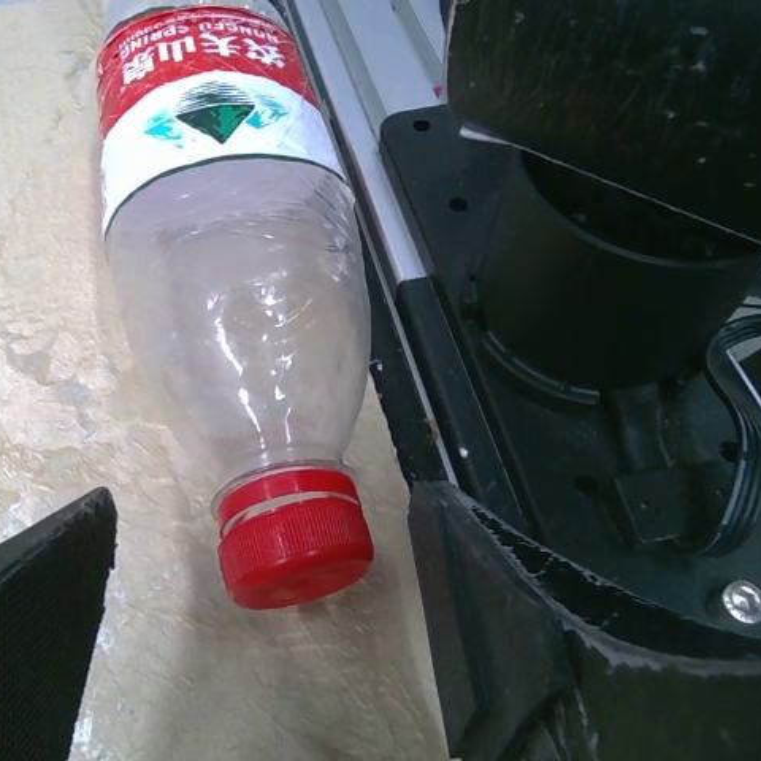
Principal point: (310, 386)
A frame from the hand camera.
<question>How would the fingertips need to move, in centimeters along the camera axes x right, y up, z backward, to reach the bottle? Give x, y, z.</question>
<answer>(-1.1, 6.0, -1.8)</answer>
